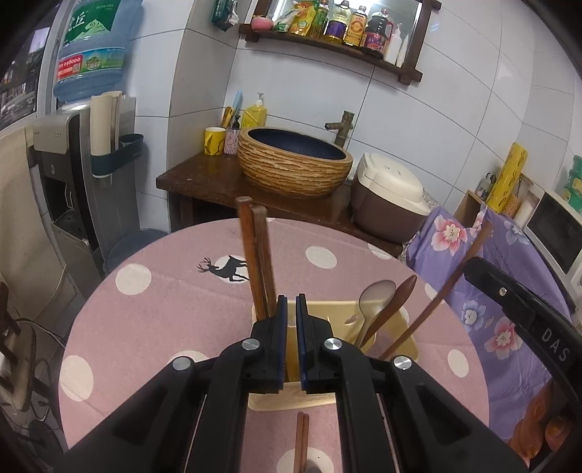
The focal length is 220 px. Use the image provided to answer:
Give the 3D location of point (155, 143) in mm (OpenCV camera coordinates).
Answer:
(-451, -334, 583)

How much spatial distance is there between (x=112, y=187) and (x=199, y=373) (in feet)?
2.58

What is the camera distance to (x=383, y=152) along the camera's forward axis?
34.97 inches

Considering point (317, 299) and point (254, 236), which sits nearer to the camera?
point (254, 236)

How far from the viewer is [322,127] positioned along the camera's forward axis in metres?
0.87

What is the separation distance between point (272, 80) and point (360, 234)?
73.8 centimetres

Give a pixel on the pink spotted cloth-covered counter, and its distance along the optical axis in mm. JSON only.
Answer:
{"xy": [153, 320], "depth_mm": 270}

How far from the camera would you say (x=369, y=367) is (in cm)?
6.6

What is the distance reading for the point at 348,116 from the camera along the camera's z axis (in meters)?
0.74

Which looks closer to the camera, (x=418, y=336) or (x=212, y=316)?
(x=212, y=316)

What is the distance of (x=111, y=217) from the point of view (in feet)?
1.97

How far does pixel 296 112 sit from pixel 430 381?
3.263ft

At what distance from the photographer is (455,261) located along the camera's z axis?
1.841ft

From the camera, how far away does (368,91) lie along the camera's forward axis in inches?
28.93

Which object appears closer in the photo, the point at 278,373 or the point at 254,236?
the point at 278,373

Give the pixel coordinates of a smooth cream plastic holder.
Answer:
[397,338]

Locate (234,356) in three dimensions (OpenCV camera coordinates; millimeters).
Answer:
(-21, 41, 72)

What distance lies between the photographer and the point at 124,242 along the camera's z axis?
2.207ft

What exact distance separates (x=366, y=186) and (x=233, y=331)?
0.46m
